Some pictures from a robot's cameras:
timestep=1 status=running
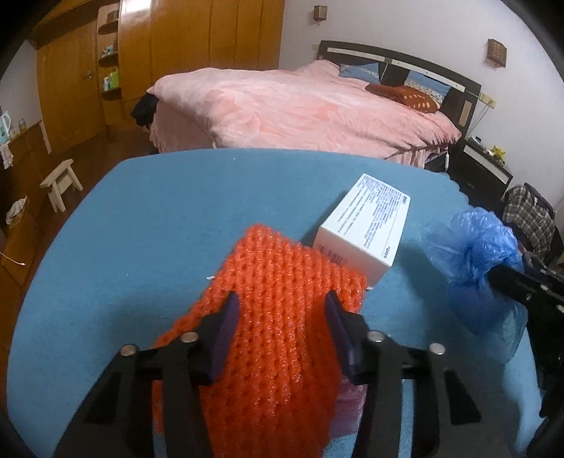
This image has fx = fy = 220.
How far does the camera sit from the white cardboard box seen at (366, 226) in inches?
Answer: 5.8
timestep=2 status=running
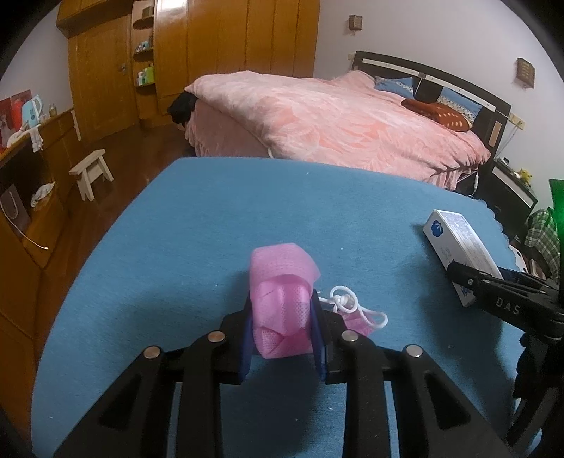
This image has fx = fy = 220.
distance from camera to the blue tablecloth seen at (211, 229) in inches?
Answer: 7.8
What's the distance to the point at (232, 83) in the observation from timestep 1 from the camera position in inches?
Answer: 18.0
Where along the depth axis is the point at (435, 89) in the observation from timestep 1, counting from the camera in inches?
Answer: 44.9
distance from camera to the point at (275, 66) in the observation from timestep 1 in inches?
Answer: 99.8
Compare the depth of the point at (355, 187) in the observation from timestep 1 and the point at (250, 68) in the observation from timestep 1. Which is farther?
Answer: point at (250, 68) in the observation from timestep 1
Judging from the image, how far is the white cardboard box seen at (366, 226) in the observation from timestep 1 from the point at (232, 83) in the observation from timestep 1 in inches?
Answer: 21.7
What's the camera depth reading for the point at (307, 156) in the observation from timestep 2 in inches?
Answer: 14.6
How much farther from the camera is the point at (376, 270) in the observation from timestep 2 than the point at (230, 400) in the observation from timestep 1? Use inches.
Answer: 3.8
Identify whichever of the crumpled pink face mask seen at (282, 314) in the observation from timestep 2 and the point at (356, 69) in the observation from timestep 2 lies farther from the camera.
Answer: point at (356, 69) in the observation from timestep 2
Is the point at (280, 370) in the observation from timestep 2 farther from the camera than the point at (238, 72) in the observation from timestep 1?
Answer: no
